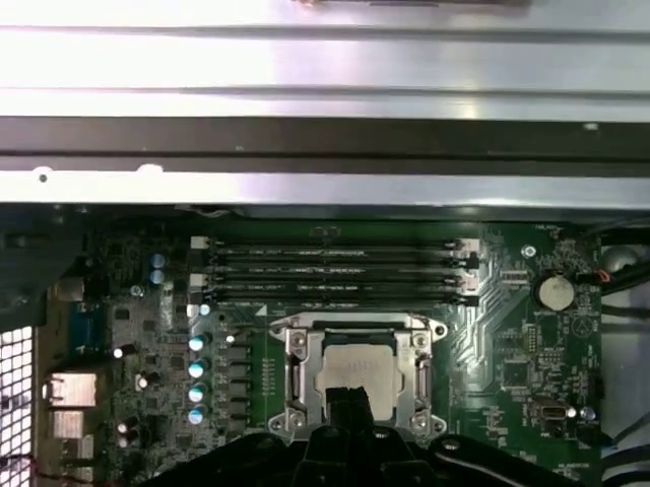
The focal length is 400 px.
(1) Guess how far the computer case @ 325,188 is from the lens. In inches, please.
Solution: 3.3
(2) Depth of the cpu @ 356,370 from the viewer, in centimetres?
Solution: 22.5
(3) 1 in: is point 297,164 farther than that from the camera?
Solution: yes
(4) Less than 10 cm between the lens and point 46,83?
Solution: no
